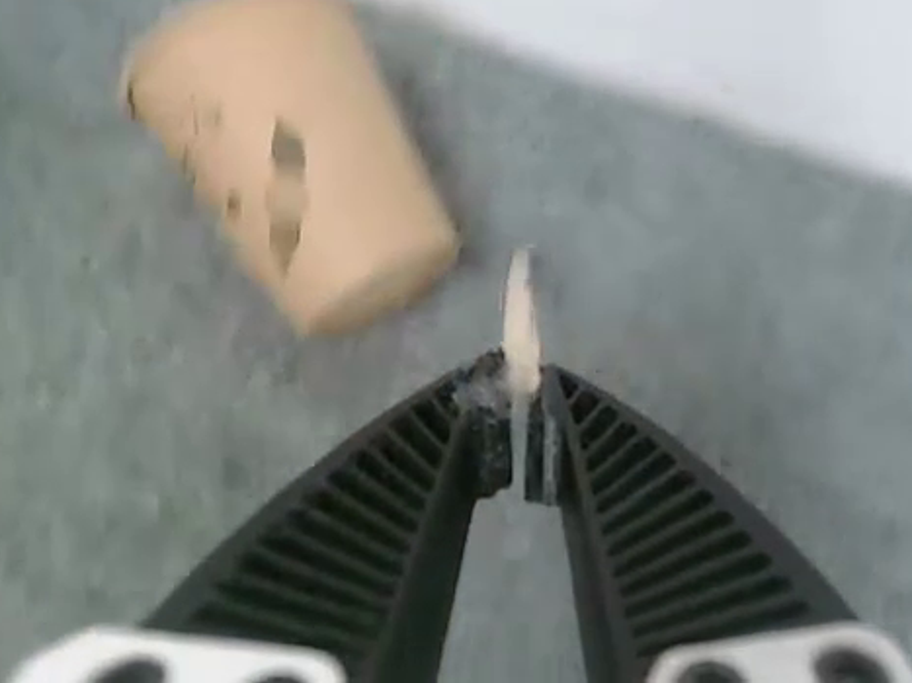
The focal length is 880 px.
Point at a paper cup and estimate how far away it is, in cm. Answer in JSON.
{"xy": [258, 88], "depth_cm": 23.8}
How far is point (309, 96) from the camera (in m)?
0.241
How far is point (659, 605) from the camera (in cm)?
8.3
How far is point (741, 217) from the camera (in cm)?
34.8
